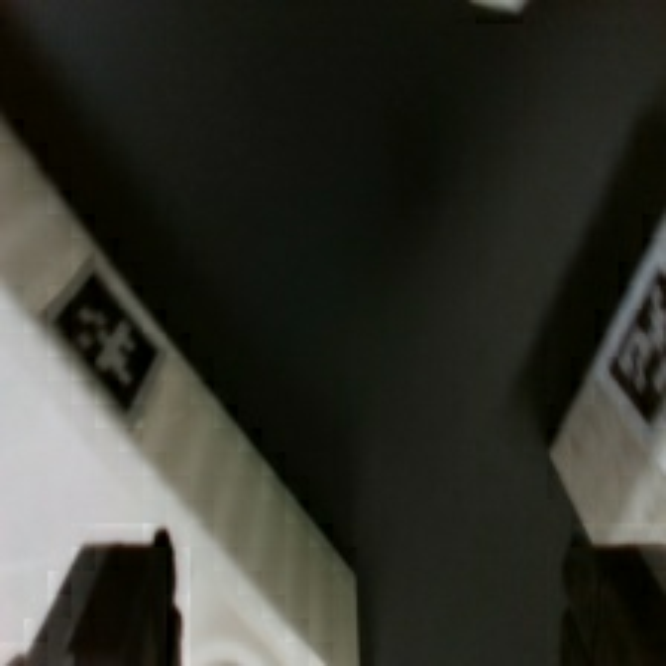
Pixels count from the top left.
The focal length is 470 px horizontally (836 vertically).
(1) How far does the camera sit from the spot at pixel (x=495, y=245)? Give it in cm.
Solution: Approximately 12.9 cm
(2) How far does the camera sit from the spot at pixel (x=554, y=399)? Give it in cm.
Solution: Approximately 14.0 cm
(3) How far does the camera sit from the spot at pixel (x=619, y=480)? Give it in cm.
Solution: Approximately 12.4 cm
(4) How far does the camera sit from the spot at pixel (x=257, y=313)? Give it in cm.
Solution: Approximately 13.2 cm
